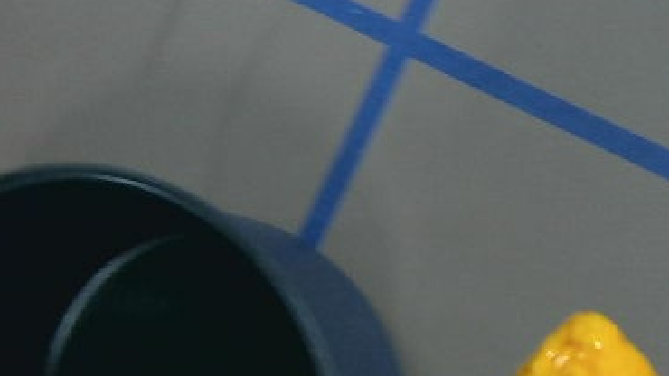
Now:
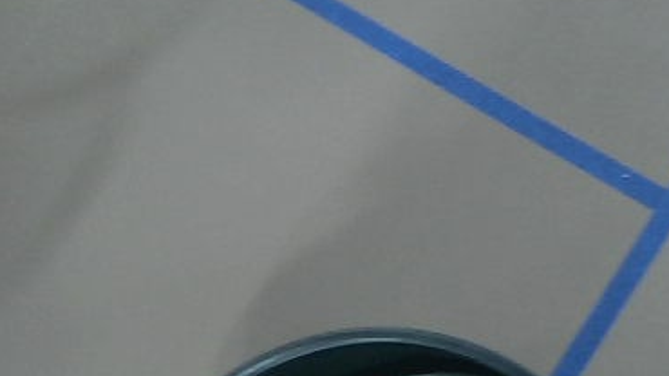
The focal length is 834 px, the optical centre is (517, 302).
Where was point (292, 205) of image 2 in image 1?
[38, 79]
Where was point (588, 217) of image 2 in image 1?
[323, 59]
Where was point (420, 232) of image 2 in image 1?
[162, 92]
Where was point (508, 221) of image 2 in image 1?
[247, 71]
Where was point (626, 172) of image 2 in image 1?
[357, 8]
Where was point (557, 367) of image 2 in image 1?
[305, 214]
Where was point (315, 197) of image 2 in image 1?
[60, 69]
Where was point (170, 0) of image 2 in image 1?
out of view
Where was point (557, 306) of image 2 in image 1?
[300, 152]
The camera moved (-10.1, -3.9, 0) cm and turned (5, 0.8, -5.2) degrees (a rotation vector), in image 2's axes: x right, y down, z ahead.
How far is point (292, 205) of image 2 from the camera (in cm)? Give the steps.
Same point in image 1: (38, 79)
Lens distortion: small
With the camera's turn undone = (38, 79) rotated by (-5, -0.8, 5.2) degrees = (52, 112)
Parallax in x = 52 − 292 = -240 px
Pixels from centre = 52 − 517 = -465 px
Depth = (focal length × move right − pixels from centre × move ahead) / parallax = (834 × (-10.1) − (-465) × 0) / (-240) = (-8423.4 − 0) / (-240) = -8423.4 / (-240) = 35.1 cm
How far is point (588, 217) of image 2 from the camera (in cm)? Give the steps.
Same point in image 1: (323, 59)
Lens distortion: small
With the camera's turn undone = (323, 59) rotated by (-5, -0.8, 5.2) degrees = (334, 119)
Parallax in x = 334 − 588 = -254 px
Pixels from centre = 334 − 517 = -183 px
Depth = (focal length × move right − pixels from centre × move ahead) / parallax = (834 × (-10.1) − (-183) × 0) / (-254) = (-8423.4 − 0) / (-254) = -8423.4 / (-254) = 33.2 cm
